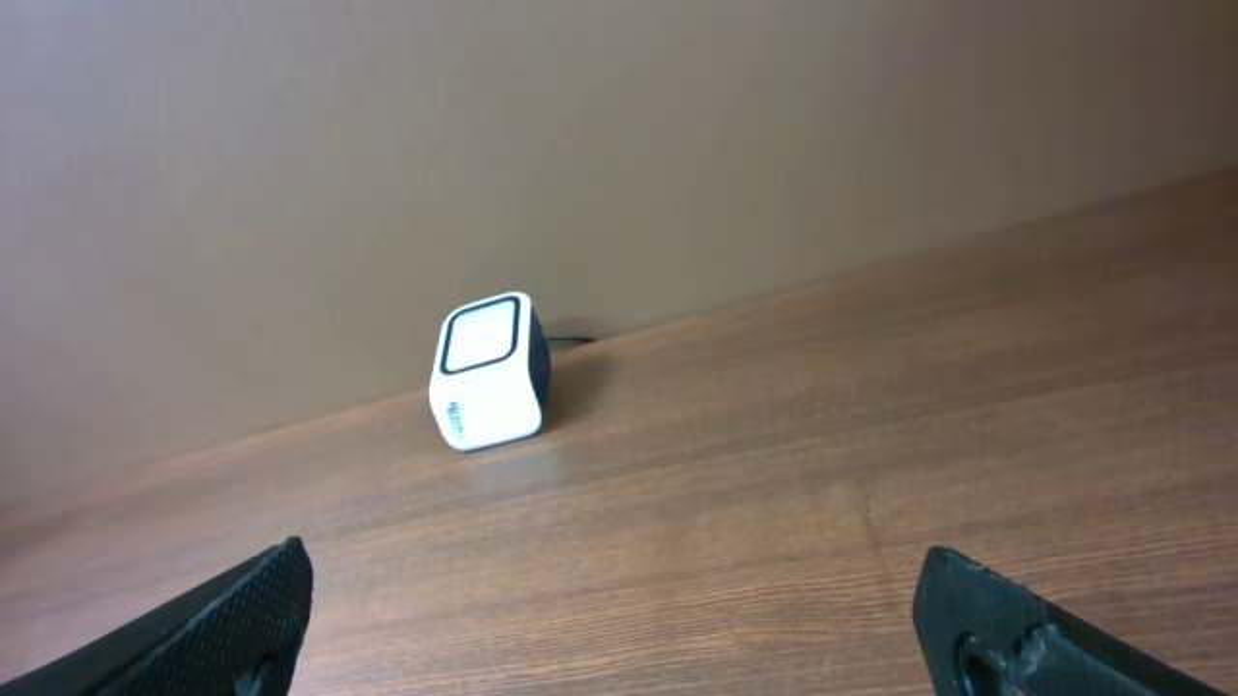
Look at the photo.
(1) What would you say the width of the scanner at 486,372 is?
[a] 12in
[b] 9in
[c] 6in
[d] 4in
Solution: d
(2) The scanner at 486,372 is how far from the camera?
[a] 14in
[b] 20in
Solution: b
